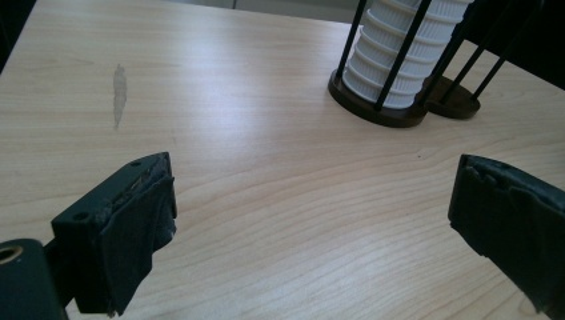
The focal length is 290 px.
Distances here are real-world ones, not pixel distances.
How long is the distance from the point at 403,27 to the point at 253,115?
0.143 m

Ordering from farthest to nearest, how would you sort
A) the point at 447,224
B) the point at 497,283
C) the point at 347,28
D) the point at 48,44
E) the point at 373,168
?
the point at 347,28 > the point at 48,44 > the point at 373,168 > the point at 447,224 > the point at 497,283

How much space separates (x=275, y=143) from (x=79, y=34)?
22.7cm

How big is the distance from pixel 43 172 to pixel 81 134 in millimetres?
36

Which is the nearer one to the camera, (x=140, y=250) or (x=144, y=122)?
(x=140, y=250)

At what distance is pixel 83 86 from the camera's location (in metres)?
0.218

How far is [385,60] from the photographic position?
0.842 feet

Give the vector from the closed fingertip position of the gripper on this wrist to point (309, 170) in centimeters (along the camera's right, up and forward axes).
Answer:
(1.0, 0.1, 9.2)

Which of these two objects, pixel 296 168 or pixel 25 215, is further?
pixel 296 168

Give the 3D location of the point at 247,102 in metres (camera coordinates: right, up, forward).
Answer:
(-0.031, 0.051, 0.254)

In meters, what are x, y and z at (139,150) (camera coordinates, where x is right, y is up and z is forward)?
(-0.091, 0.006, 0.183)

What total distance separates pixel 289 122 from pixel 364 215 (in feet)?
0.335

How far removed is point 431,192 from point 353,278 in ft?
0.352

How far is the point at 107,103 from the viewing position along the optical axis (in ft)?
0.689

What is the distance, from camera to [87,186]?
155mm

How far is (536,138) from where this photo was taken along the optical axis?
342 mm

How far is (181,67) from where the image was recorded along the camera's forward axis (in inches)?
10.76

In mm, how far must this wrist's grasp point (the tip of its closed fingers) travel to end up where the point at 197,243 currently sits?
70

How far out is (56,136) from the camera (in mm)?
176

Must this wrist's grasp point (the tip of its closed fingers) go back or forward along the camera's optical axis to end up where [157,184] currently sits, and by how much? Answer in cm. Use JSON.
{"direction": "back", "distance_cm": 3.7}

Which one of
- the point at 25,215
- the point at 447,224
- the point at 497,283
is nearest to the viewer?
the point at 25,215

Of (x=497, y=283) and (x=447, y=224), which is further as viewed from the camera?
(x=447, y=224)

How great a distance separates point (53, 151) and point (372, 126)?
0.243 metres

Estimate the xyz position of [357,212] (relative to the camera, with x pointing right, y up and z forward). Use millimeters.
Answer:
(48, -34, 185)

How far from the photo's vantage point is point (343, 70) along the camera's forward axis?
0.309 meters

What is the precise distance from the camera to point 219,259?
0.141 metres

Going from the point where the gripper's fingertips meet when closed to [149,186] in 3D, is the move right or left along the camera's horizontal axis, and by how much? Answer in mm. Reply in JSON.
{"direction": "left", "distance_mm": 44}
